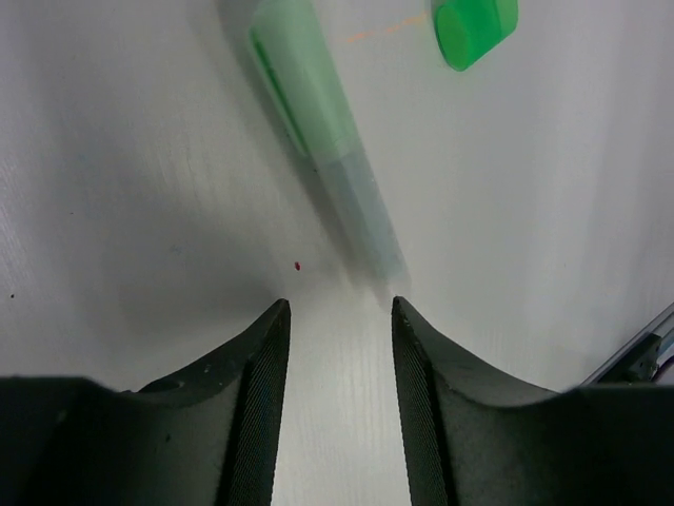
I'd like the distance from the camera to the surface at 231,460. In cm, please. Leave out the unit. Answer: 7.4
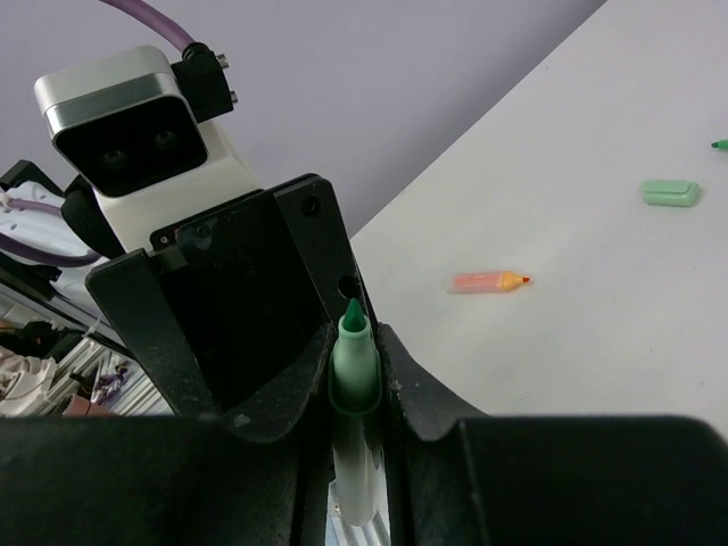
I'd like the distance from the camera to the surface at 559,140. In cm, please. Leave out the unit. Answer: 56.6
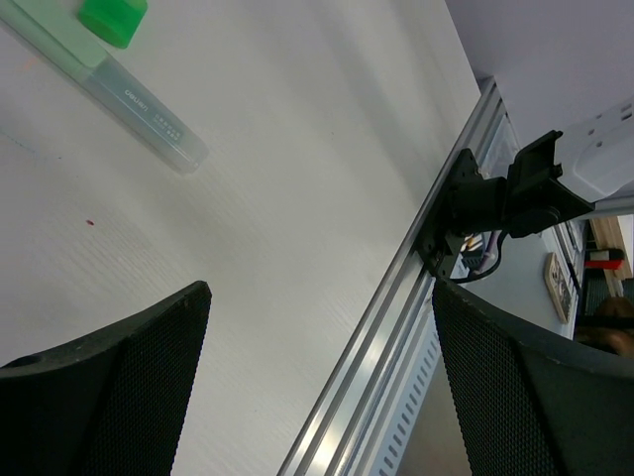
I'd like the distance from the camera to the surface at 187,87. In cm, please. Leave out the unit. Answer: 25.0
